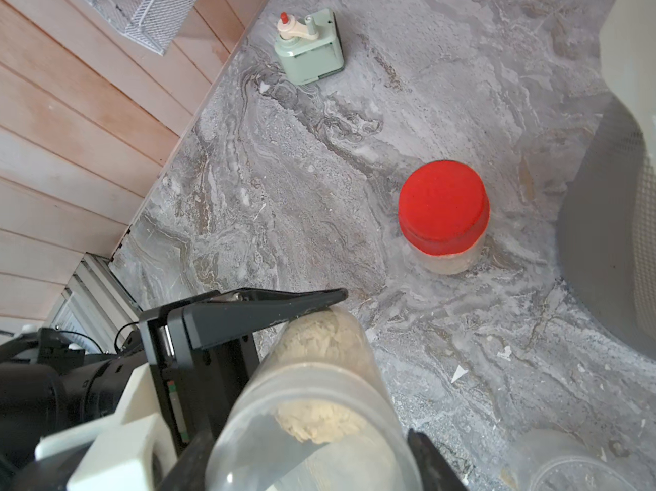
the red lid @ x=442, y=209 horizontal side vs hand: right
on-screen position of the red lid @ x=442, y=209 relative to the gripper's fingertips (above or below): above
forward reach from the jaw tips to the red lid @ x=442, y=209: 19.2 centimetres
